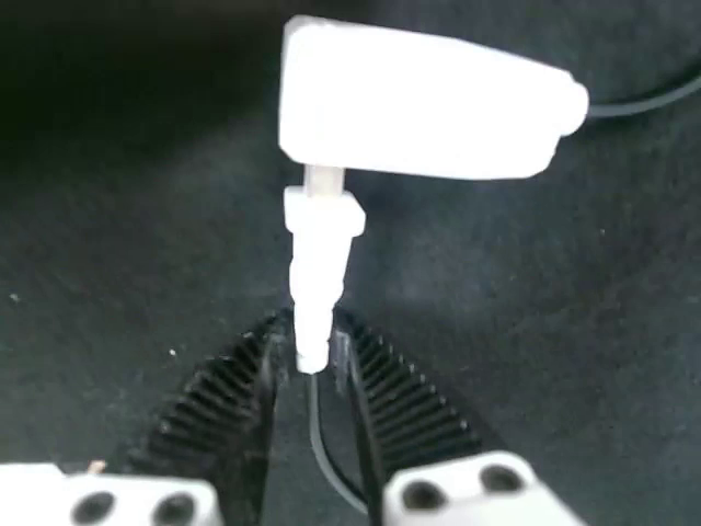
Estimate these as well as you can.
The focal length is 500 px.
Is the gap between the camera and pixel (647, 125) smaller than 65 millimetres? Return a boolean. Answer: false
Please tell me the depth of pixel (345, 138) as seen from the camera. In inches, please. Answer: 3.4 inches
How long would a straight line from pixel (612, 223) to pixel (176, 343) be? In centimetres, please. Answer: 12.5 centimetres
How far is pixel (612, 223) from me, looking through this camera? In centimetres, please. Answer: 12.9 centimetres
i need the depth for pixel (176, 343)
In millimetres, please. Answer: 147 millimetres
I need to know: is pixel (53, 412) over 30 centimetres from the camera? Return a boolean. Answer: false
